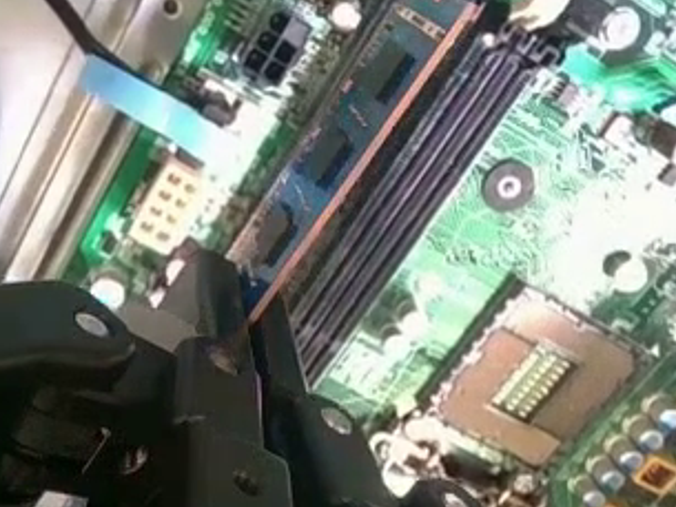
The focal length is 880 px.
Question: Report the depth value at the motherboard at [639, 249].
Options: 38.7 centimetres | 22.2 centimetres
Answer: 22.2 centimetres

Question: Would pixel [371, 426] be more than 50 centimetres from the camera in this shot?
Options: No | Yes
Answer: No

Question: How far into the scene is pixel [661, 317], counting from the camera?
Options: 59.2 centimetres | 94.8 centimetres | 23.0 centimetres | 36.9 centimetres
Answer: 23.0 centimetres

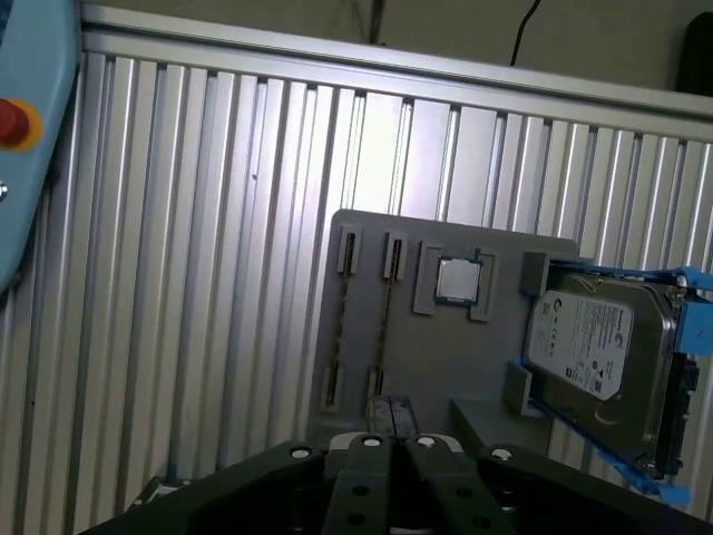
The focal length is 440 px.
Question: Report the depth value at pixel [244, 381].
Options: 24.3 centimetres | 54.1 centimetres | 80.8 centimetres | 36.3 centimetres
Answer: 36.3 centimetres

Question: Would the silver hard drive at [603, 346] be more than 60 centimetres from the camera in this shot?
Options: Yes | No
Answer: No

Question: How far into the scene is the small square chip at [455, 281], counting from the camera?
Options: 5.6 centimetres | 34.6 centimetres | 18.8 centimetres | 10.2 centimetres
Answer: 34.6 centimetres

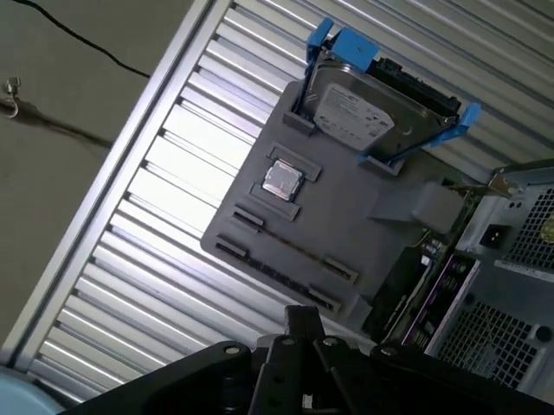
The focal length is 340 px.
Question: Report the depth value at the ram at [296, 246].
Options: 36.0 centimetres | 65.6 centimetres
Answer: 36.0 centimetres

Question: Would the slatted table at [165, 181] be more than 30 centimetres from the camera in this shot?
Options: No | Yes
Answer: Yes

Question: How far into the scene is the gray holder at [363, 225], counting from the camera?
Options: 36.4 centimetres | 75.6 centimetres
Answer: 36.4 centimetres

